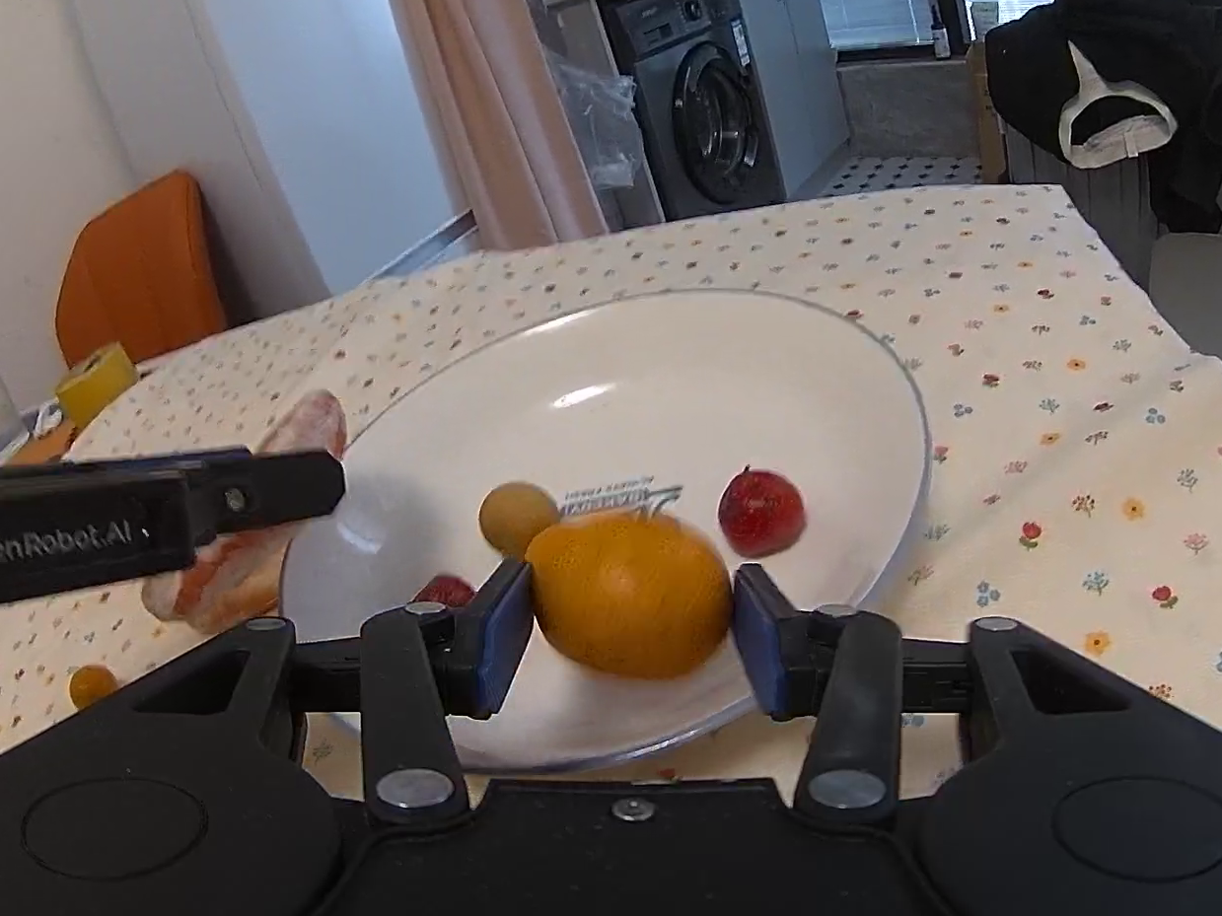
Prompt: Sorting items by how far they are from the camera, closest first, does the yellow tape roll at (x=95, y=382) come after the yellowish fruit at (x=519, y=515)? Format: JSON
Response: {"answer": "yes"}

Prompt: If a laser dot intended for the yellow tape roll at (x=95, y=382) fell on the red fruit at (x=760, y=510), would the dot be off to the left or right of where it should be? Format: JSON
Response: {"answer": "right"}

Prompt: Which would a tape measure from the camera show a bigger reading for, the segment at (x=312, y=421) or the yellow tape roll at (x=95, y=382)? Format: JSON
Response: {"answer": "the yellow tape roll"}

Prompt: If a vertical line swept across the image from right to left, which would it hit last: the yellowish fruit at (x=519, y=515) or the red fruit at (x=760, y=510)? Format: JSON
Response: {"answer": "the yellowish fruit"}

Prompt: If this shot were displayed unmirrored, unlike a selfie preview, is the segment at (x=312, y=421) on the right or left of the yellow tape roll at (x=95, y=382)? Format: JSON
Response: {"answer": "right"}

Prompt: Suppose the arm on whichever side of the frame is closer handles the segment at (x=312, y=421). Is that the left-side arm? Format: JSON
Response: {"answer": "yes"}

